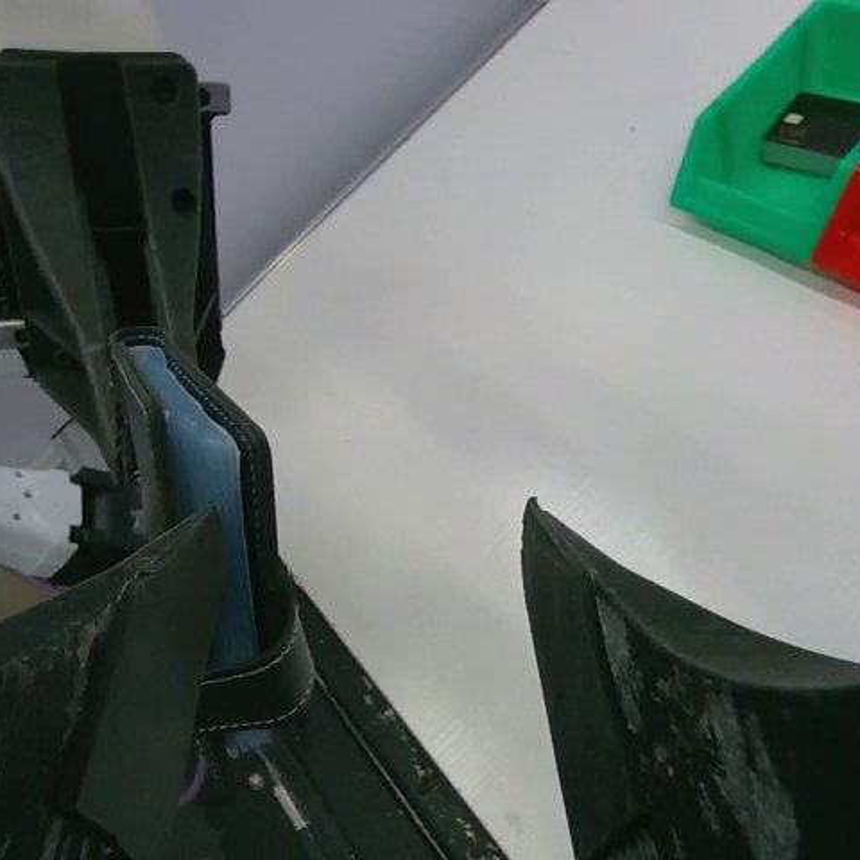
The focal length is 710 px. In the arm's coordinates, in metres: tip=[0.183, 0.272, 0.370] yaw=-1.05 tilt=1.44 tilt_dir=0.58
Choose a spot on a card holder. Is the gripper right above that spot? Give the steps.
Card holder: pixel (192, 447)
Where the gripper would land: (621, 745)
Offset right in the image: about -0.033 m
Offset up in the image: about 0.015 m
Image right, in the arm's axes = (cos(yaw), sin(yaw)) = (cos(-1.05), sin(-1.05)) = (0.498, -0.867)
Image up, in the arm's axes = (-sin(yaw), cos(yaw)) = (0.867, 0.498)
Move = offset right * image right + offset up * image up = -0.033 * (0.498, -0.867) + 0.015 * (0.867, 0.498) = (-0.003, 0.036) m
New position = tip + move = (0.183, 0.272) + (-0.003, 0.036) = (0.180, 0.308) m
Length of the move = sqrt((-0.003)^2 + 0.036^2) = 0.036 m
Lined up (within 0.02 m)? 0.036 >= 0.02, so no
